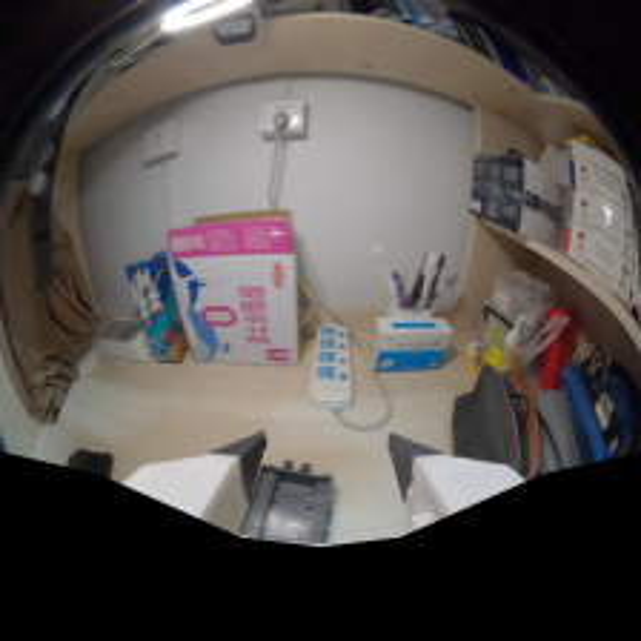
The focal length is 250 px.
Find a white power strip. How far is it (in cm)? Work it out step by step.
Position in the image: (333, 364)
Edges: (313, 366), (350, 366)
Size in pixels = 350 - 313 = 37 px
True size ≈ 6.7 cm
Distance = focal length * true size / size in pixels = 250 * 6.7 / 37 = 45.3 cm
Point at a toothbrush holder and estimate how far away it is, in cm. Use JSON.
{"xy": [407, 310], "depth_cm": 46.1}
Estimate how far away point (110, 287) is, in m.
0.56
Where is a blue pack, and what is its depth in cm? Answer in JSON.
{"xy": [155, 307], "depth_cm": 39.9}
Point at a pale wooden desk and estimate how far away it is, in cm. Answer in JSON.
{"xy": [173, 416], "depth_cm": 35.9}
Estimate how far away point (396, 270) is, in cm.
58.6
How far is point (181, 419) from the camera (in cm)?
35.7
